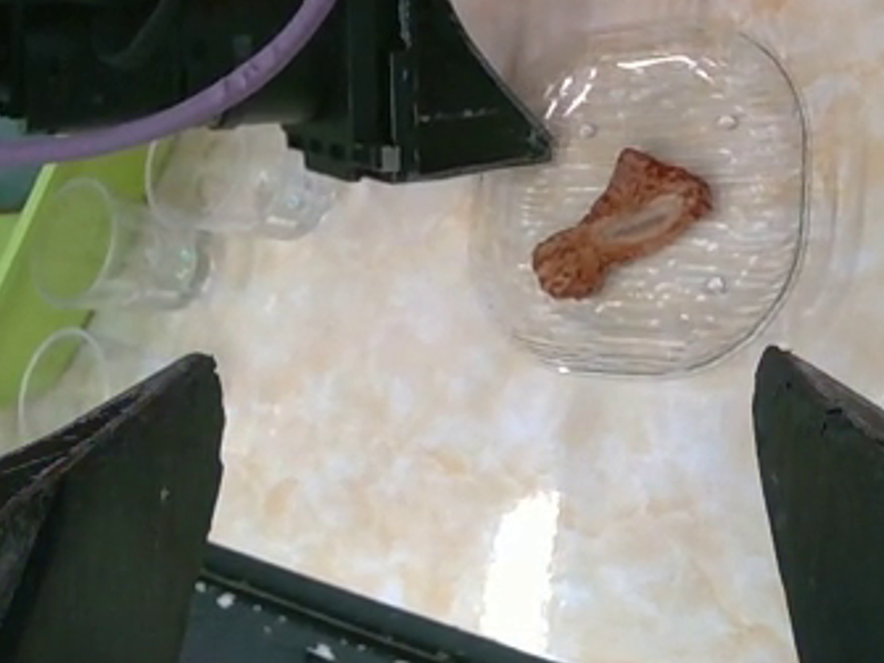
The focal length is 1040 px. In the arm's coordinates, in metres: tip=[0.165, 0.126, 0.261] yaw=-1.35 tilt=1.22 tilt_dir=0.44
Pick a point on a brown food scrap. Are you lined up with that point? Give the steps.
Brown food scrap: pixel (655, 199)
Spot straight below the gripper: (874, 472)
Offset right in the picture ~ -0.072 m
Offset up in the picture ~ 0.107 m
Picture right, in the arm's axes = (cos(yaw), sin(yaw)) = (cos(-1.35), sin(-1.35)) = (0.219, -0.976)
Picture up, in the arm's axes = (-sin(yaw), cos(yaw)) = (0.976, 0.219)
Move = offset right * picture right + offset up * picture up = -0.072 * (0.219, -0.976) + 0.107 * (0.976, 0.219) = (0.089, 0.094) m
Target = tip + move = (0.165, 0.126) + (0.089, 0.094) = (0.254, 0.220) m
Distance to move = sqrt(0.089**2 + 0.094**2) = 0.129 m
Lined up (within 0.02 m)? 0.129 >= 0.02, so no
